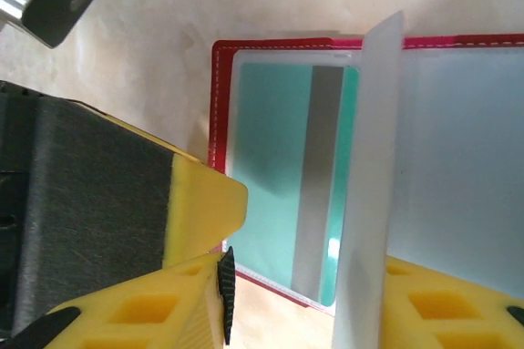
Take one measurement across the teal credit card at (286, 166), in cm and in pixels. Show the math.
True size ≈ 8.5 cm
Edge pixels: (274, 281), (298, 65)
Apparent size = sqrt((298 - 274)^2 + (281 - 65)^2) = 217 px
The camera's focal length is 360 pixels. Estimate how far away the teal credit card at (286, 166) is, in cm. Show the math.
Depth = focal length * true size / apparent size = 360 * 8.5 / 217 = 14.1 cm
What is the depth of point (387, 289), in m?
0.070
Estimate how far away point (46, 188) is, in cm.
9.0
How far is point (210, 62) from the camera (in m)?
0.175
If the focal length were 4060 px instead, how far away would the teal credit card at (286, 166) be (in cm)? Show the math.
Depth = focal length * true size / apparent size = 4060 * 8.5 / 217 = 159.0 cm
